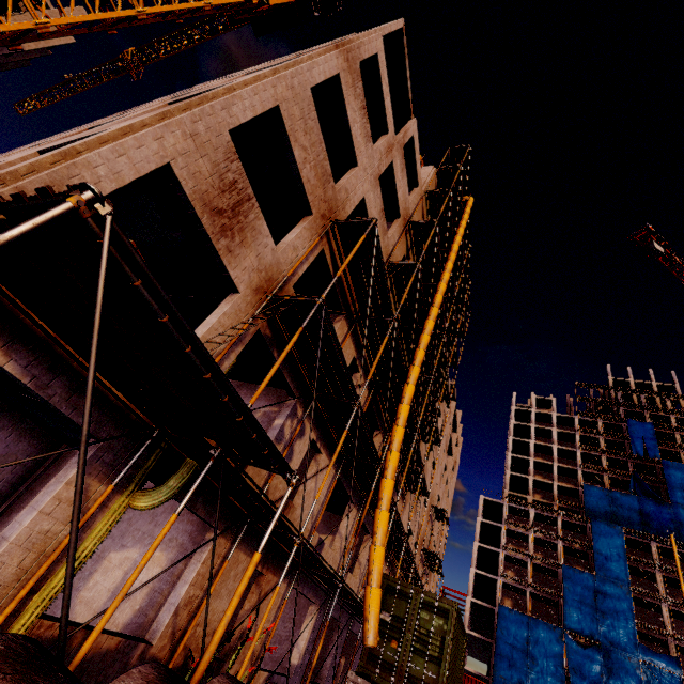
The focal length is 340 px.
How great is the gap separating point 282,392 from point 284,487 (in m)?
2.96

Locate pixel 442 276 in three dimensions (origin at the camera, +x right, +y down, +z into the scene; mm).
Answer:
(5473, -3561, 18531)

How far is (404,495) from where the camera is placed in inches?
965

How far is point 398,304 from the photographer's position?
17766mm

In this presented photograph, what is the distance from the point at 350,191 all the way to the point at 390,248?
5.06 meters

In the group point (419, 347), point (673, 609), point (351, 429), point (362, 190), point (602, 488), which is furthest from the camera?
point (602, 488)

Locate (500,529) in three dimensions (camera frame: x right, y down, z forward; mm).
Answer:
(27394, 32375, 59031)

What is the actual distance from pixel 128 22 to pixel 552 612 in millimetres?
73395

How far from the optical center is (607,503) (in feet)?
191

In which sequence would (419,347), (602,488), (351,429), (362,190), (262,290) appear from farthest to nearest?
(602,488), (419,347), (362,190), (351,429), (262,290)

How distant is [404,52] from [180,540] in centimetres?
2206

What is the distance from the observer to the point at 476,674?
47.3m

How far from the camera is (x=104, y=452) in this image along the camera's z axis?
5.59 metres

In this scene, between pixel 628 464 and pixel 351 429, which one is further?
pixel 628 464

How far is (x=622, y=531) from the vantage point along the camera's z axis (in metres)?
51.9

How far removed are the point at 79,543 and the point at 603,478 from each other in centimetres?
8107

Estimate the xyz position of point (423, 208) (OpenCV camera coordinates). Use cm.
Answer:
(525, -855, 2197)

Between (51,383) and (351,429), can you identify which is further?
(351,429)

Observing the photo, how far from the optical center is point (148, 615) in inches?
298

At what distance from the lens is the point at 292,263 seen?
9.75 m

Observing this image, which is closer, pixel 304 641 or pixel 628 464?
pixel 304 641

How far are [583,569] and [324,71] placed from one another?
7361 centimetres

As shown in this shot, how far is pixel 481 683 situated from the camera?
2566 centimetres
